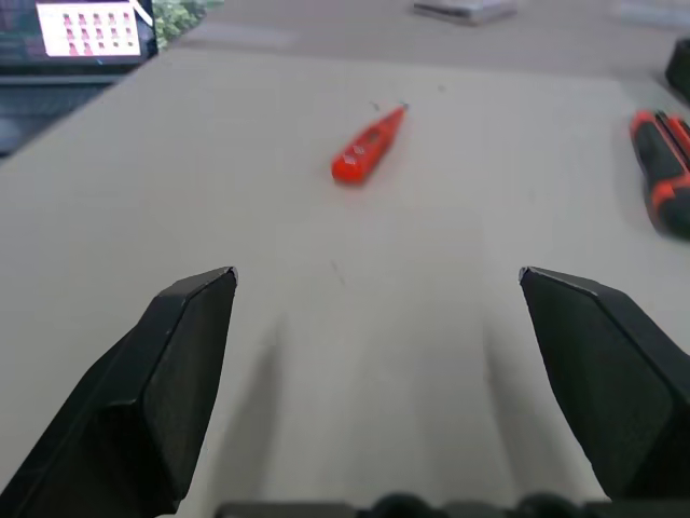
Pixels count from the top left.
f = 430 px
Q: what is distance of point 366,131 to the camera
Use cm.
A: Approximately 23.8 centimetres
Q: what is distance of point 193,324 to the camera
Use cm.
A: Approximately 7.5 centimetres
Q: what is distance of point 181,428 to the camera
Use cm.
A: Approximately 6.9 centimetres
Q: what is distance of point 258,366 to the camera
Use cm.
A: Approximately 13.4 centimetres
